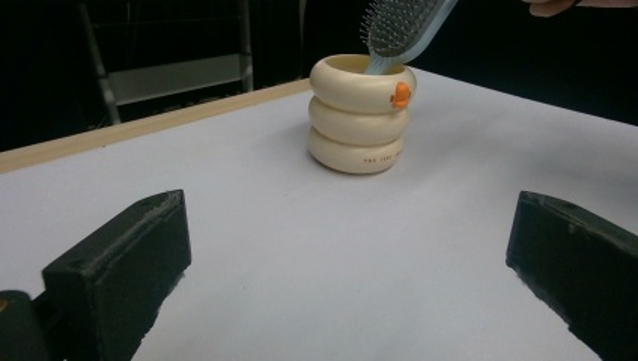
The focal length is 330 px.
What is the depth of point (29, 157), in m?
0.362
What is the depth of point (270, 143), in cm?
38.3
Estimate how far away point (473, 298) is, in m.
0.220
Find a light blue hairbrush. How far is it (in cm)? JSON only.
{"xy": [402, 21], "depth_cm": 30.0}
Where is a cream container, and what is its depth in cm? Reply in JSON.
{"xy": [357, 109], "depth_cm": 29.1}
